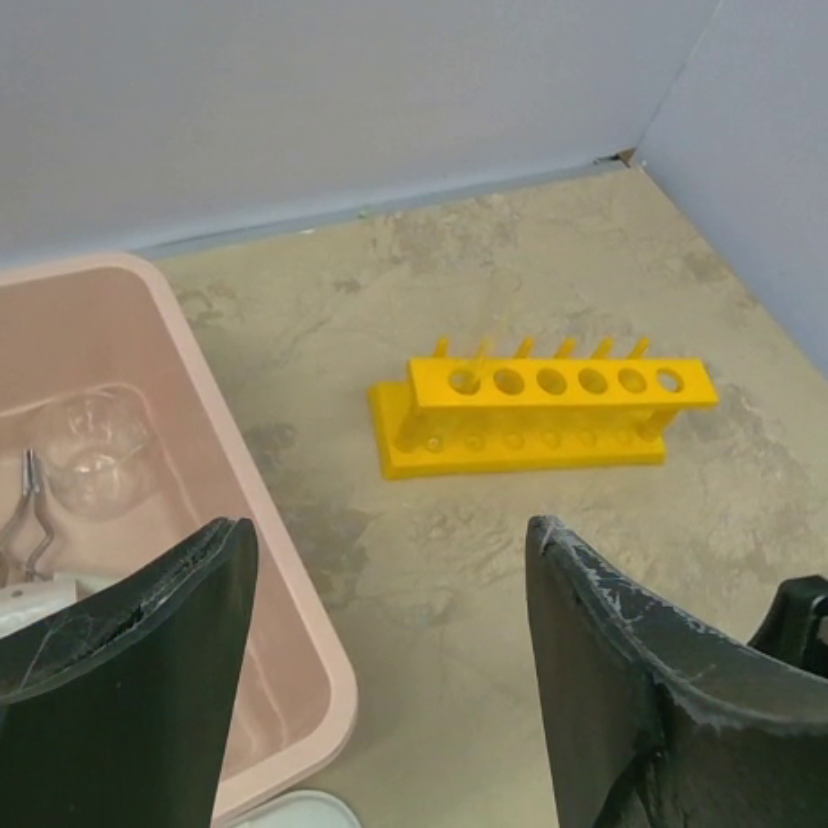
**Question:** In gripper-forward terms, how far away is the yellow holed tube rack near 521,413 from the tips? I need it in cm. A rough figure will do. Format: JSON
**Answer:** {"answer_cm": 26}

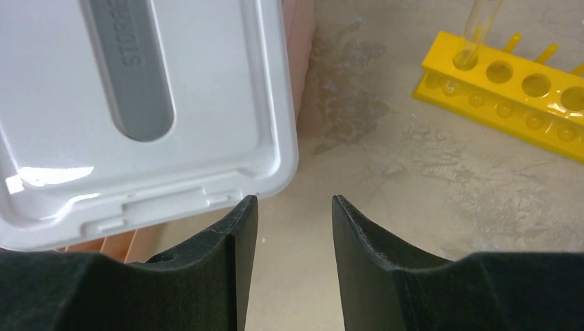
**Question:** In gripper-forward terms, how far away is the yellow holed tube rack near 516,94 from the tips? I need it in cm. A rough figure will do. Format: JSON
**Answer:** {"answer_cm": 14}

